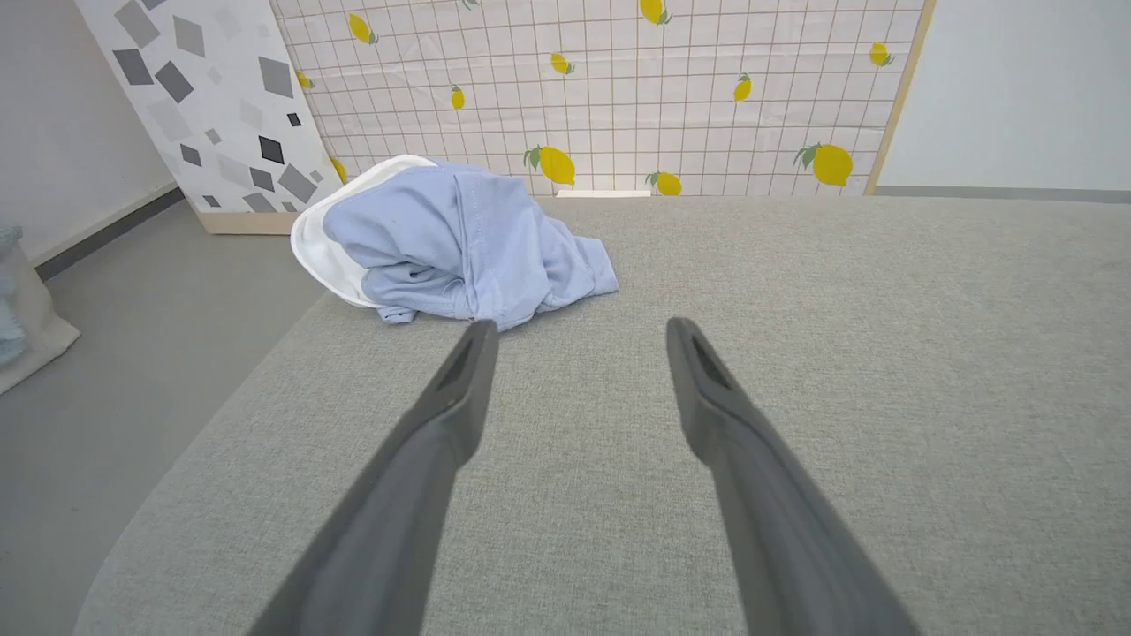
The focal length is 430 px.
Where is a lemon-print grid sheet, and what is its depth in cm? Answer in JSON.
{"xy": [685, 98], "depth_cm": 85.9}
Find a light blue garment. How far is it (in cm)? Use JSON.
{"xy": [453, 239], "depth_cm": 32.7}
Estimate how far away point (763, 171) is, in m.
0.924
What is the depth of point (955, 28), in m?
0.849
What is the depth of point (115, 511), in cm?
63.3
